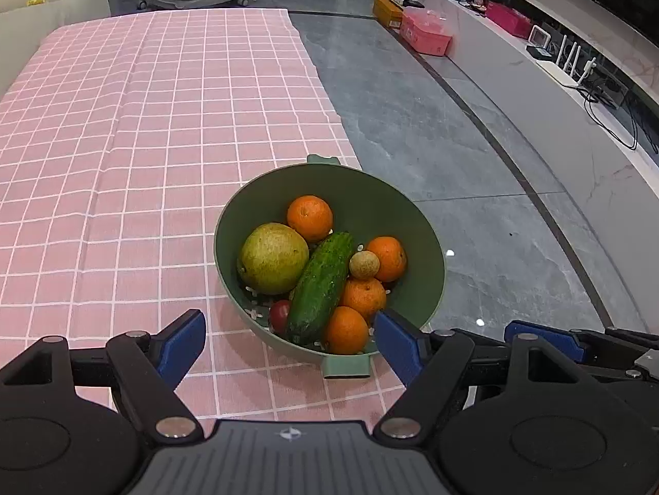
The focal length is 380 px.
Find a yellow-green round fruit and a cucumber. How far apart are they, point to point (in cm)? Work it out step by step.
Yellow-green round fruit: at (274, 258), depth ≈ 32.4 cm
Cucumber: at (320, 288), depth ≈ 30.0 cm
Offset in the image plane ≈ 4.3 cm
Depth offset = 32.4 - 30.0 = 2.4 cm
Distance = sqrt(offset in the image plane^2 + depth offset^2) = sqrt(4.3^2 + 2.4^2) = 4.9 cm
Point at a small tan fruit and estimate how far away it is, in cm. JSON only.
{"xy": [363, 265], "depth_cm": 33.3}
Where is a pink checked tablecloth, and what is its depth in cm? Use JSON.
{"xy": [124, 149], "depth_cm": 48.1}
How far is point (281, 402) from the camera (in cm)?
29.9
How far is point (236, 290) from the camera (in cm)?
32.7
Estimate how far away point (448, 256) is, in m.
0.953
